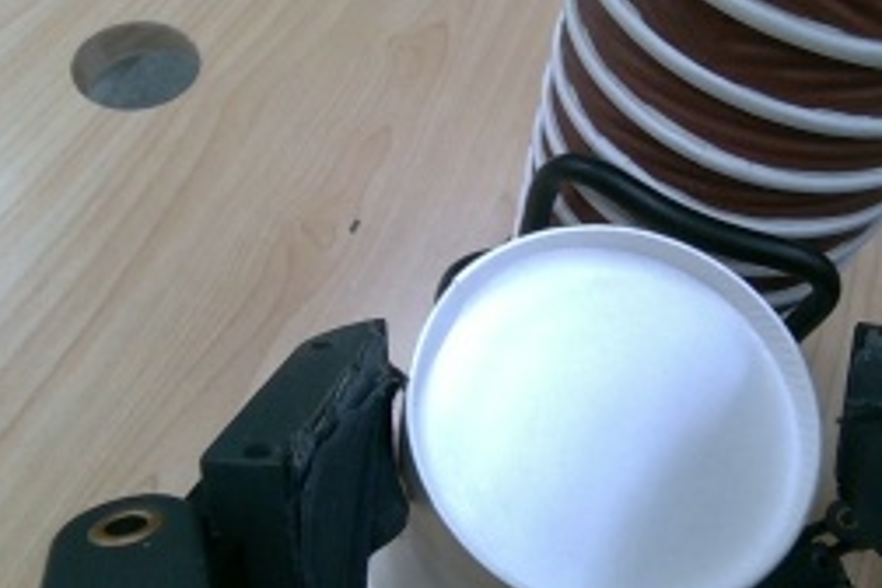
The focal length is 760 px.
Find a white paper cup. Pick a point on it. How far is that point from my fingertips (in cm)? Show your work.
Where the fingertips would meet: at (611, 407), depth ~ 11.2 cm
White paper cup: at (610, 439), depth ~ 9.4 cm
Forward = object depth - fingertip depth = 9.4 - 11.2 = -1.8 cm
Right of the fingertips ~ -0.2 cm
Down from the fingertips ~ 0.3 cm
Distance = sqrt(forward**2 + right**2 + down**2) = sqrt((-1.8)**2 + (-0.2)**2 + 0.3**2) = 1.8 cm
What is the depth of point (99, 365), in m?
0.252
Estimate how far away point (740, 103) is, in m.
0.127
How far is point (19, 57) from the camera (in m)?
0.305
